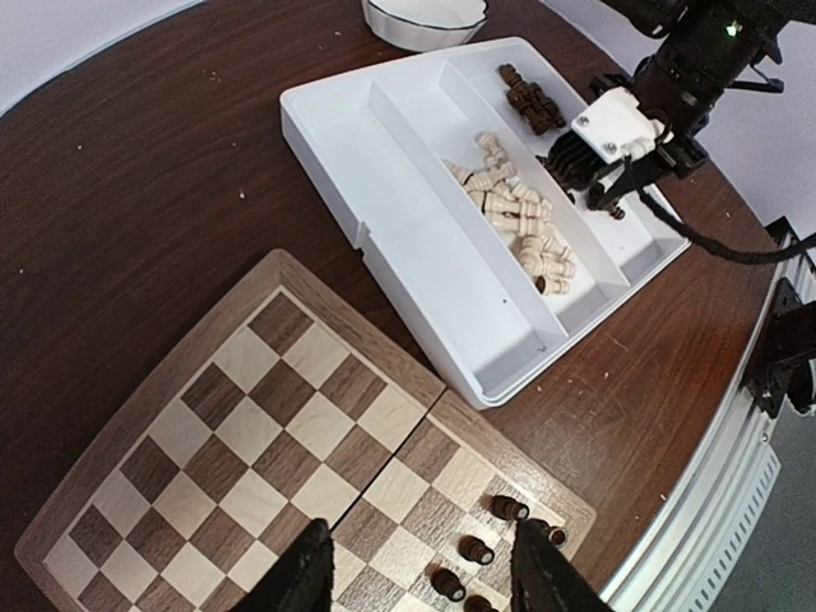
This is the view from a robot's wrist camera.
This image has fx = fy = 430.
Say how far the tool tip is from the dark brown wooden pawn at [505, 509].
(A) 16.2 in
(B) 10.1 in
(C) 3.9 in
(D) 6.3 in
D

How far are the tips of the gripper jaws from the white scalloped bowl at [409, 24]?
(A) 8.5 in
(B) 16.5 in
B

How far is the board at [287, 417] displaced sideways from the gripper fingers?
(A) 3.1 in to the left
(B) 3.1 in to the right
A

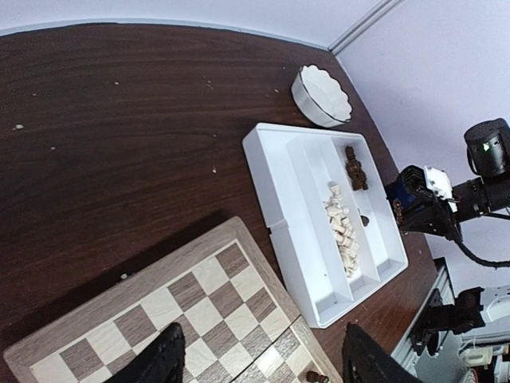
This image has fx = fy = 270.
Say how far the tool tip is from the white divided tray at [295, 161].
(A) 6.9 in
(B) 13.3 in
B

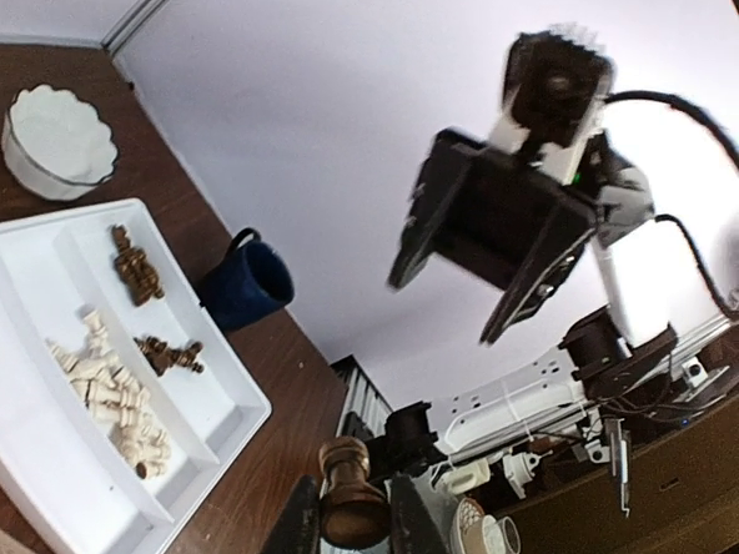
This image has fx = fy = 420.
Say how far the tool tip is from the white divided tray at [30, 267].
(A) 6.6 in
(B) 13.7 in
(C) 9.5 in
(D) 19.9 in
B

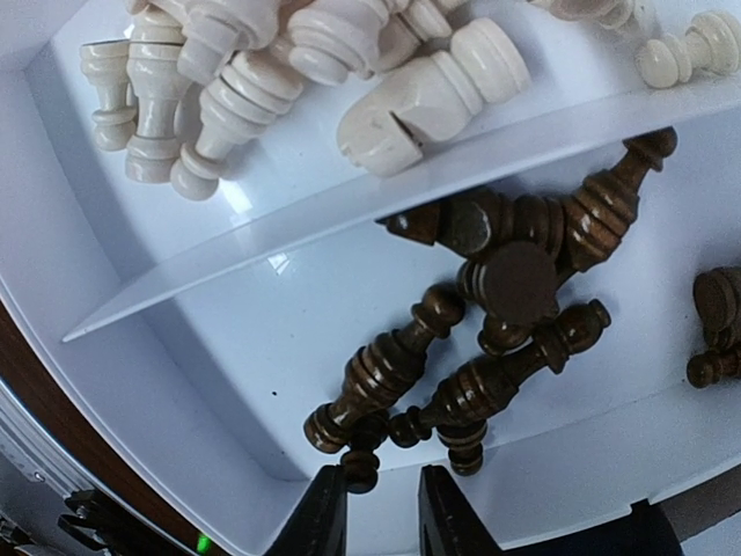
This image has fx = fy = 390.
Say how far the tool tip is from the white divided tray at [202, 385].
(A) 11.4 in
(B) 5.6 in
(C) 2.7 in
C

